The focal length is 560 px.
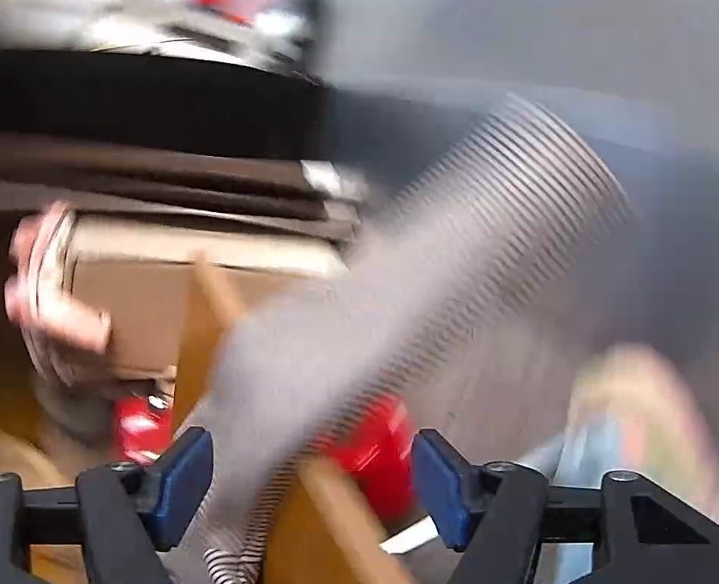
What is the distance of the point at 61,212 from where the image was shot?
3.238ft

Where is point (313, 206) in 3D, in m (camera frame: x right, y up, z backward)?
(-0.101, 0.189, -1.233)

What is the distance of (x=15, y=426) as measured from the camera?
1689 millimetres

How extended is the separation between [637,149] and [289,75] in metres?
1.155

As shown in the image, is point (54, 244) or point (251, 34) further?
point (251, 34)

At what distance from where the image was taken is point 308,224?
119.4 centimetres

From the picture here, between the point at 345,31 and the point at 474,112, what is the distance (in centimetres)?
64.3

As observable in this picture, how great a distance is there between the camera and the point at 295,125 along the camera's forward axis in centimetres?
142.8

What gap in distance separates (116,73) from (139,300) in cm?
66.6

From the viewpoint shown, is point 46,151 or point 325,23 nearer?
point 46,151

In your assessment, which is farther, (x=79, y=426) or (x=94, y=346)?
(x=79, y=426)

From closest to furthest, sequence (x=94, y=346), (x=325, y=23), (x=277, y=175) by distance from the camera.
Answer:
(x=94, y=346), (x=277, y=175), (x=325, y=23)

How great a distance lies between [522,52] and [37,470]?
1881mm

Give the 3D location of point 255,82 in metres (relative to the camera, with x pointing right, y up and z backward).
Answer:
(-0.267, 0.556, -1.402)

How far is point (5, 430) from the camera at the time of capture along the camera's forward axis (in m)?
1.677

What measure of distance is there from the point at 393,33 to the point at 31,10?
42.21 inches

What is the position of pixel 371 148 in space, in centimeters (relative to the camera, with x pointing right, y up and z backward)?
(2.9, 31.7, -121.5)

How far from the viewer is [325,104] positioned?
1454 mm

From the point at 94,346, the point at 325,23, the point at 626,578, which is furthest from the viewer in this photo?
the point at 325,23

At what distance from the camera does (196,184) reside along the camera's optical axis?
112.5 cm

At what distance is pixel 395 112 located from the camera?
113.6 centimetres

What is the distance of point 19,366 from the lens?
1.638 metres

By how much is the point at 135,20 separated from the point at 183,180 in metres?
0.754
